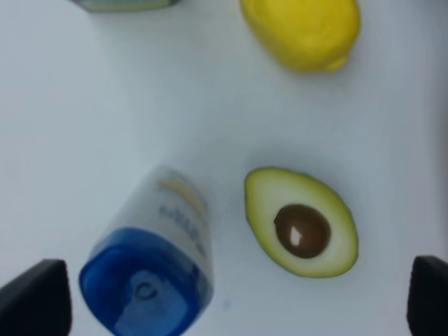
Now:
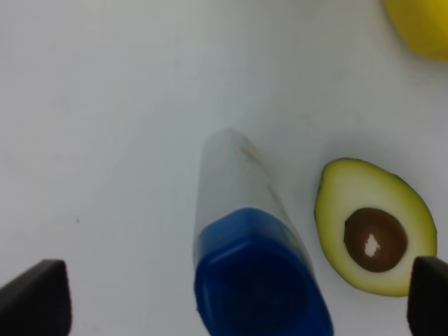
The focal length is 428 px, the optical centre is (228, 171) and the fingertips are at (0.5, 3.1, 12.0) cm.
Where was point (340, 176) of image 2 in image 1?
[259, 183]
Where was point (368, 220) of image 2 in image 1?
[290, 215]
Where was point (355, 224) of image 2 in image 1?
[281, 221]
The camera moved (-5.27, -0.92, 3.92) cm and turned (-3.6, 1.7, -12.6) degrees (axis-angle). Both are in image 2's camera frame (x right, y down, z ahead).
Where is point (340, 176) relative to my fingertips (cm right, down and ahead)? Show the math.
In image 1: (259, 183)
Lens distortion: small
With the camera's turn undone = (259, 183) rotated by (3.6, -1.7, 12.6) degrees = (246, 161)
Disparity in x = 246 - 340 = -94 px
Pixels from centre = 246 - 228 = 18 px
Depth = (focal length * move right - pixels from centre * move ahead) / disparity = (428 * (-5.27) - 18 * 3.92) / (-94) = (-2255.56 - 70.56) / (-94) = -2326.12 / (-94) = 24.7 cm
Right of the camera = (x - centre x) * depth / focal length = (340 - 228) * 24.7 / 428 = 6.5 cm
Down from the camera = (y - centre y) * depth / focal length = (176 - 171) * 24.7 / 428 = 0.3 cm
Offset = (right, down, depth) - fingertips = (6.5, 0.3, 24.7) - (0.5, 3.1, 12.0) = (6.0, -2.8, 12.7) cm
Is that point where the fingertips would close? no
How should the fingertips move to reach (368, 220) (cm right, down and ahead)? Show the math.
In image 1: (290, 215)
Lens distortion: small
With the camera's turn undone = (290, 215) rotated by (3.6, -1.7, 12.6) degrees = (269, 199)
Disparity in x = 269 - 368 = -99 px
Pixels from centre = 269 - 228 = 41 px
Depth = (focal length * move right - pixels from centre * move ahead) / disparity = (428 * (-5.27) - 41 * 3.92) / (-99) = (-2255.56 - 160.72) / (-99) = -2416.28 / (-99) = 24.4 cm
Right of the camera = (x - centre x) * depth / focal length = (368 - 228) * 24.4 / 428 = 8.0 cm
Down from the camera = (y - centre y) * depth / focal length = (220 - 171) * 24.4 / 428 = 2.8 cm
Offset = (right, down, depth) - fingertips = (8.0, 2.8, 24.4) - (0.5, 3.1, 12.0) = (7.5, -0.3, 12.4) cm
Is that point where the fingertips would close? no
